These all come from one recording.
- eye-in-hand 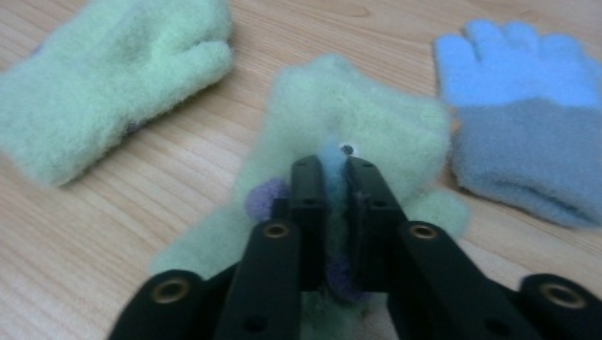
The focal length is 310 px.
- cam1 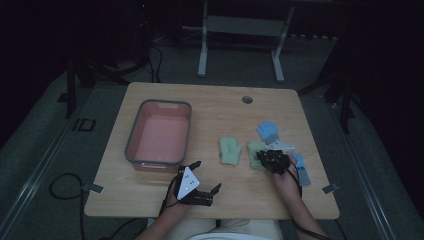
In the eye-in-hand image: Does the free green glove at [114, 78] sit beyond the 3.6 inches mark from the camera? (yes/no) Yes
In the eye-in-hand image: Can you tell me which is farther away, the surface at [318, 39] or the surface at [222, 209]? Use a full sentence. For the surface at [318, 39] versus the surface at [222, 209], the deeper object is the surface at [318, 39].
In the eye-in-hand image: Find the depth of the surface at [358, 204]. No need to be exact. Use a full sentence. The image puts the surface at [358, 204] at a depth of 3 inches.
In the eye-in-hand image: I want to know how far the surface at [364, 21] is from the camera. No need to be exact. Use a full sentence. From the lens, the surface at [364, 21] is about 7 inches away.
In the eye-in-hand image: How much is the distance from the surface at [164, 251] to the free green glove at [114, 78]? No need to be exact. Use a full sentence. The vector from the surface at [164, 251] to the free green glove at [114, 78] has a length of 3 inches.
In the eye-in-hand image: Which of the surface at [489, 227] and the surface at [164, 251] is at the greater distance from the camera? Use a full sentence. Between the surface at [489, 227] and the surface at [164, 251], the one lying at greater depth is the surface at [489, 227].
